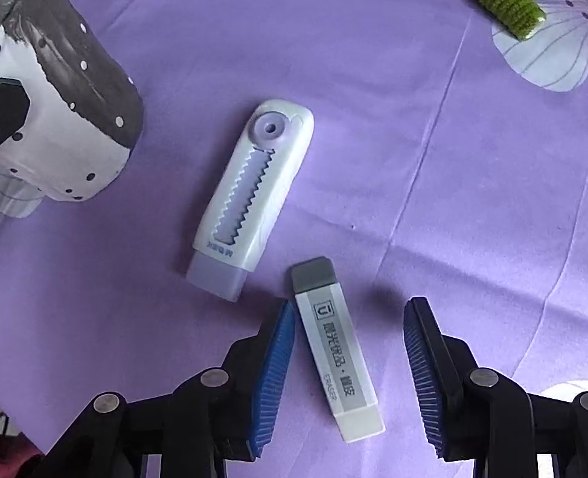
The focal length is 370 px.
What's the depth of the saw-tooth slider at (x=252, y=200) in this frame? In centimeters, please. The estimated depth of the saw-tooth slider at (x=252, y=200) from the camera is 12.8 cm.
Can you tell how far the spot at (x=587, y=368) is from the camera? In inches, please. In camera coordinates, the spot at (x=587, y=368) has a depth of 4.3 in.
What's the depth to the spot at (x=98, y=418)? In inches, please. The spot at (x=98, y=418) sits 2.7 in from the camera.
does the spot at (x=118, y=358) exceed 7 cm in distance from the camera yes
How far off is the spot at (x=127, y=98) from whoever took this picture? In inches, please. Measured from the camera, the spot at (x=127, y=98) is 5.6 in away.
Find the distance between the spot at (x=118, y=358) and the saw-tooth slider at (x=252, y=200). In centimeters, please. A string stretched from the spot at (x=118, y=358) to the saw-tooth slider at (x=252, y=200) would measure 8.7 cm.
